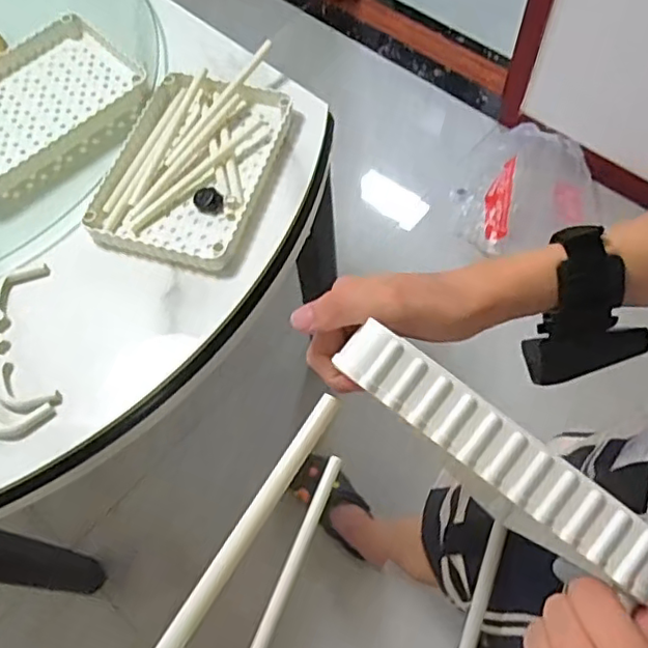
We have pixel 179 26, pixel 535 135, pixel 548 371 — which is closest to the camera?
pixel 548 371

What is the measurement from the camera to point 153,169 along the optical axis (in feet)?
2.771

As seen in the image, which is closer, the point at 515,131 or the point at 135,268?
the point at 135,268

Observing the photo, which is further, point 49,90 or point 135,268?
point 49,90

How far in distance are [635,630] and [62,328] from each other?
0.676 metres

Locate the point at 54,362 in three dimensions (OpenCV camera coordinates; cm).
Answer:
(-32.0, 4.6, 74.2)

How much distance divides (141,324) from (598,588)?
0.599 metres

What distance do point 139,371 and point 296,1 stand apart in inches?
77.09

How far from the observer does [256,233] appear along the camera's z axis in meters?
0.808

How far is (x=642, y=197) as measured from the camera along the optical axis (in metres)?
1.692

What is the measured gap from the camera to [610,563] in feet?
0.984

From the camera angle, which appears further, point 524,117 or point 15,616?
point 524,117

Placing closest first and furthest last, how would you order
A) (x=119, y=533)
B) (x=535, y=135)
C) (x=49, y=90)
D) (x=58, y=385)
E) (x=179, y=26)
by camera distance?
(x=58, y=385), (x=49, y=90), (x=179, y=26), (x=119, y=533), (x=535, y=135)

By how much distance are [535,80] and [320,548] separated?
48.81 inches

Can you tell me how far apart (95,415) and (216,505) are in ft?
3.135

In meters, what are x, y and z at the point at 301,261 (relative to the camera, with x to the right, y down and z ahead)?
(-0.043, -0.118, 1.191)

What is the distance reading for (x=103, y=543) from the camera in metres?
1.425

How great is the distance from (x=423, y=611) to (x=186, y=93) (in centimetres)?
107.2

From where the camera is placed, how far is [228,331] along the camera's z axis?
77.5 centimetres

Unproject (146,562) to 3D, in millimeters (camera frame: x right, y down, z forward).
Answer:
(-413, 555, 1460)

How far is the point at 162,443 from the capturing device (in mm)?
1562

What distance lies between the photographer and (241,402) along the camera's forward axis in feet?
5.459

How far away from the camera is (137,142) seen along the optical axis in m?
0.858
